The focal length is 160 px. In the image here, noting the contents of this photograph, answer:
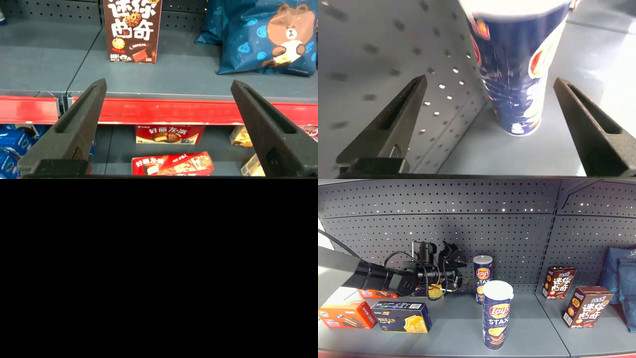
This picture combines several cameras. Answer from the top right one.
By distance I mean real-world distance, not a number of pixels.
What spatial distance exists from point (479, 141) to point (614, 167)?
0.635 feet

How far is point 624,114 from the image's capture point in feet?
0.75

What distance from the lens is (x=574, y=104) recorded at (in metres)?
0.10

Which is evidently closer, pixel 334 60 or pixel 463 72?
pixel 334 60

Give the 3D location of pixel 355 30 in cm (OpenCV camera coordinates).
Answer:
(-7.3, -3.6, 9.5)

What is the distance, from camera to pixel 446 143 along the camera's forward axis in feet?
0.74

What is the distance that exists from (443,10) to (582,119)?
0.433 ft

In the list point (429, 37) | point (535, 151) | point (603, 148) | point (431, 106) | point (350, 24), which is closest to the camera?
point (603, 148)

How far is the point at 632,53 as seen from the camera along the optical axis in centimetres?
28.9

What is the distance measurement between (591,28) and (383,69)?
16.23 inches

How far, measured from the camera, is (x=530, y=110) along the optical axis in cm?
16.9

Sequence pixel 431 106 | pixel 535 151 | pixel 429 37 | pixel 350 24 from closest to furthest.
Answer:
1. pixel 350 24
2. pixel 429 37
3. pixel 431 106
4. pixel 535 151

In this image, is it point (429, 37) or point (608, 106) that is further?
point (608, 106)

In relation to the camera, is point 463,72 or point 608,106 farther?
point 608,106

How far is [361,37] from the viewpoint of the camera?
9.9 cm

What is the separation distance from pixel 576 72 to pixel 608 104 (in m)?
0.07

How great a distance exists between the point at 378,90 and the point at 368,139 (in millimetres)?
59

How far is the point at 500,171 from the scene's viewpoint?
0.719 ft

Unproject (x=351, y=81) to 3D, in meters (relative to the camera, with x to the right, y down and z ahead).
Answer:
(-0.082, -0.006, 0.103)

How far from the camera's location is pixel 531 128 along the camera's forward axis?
0.22 meters

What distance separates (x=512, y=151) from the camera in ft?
0.75

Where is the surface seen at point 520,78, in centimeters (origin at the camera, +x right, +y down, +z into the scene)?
(3.3, -1.0, 12.4)

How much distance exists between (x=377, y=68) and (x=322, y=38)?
3.2 centimetres
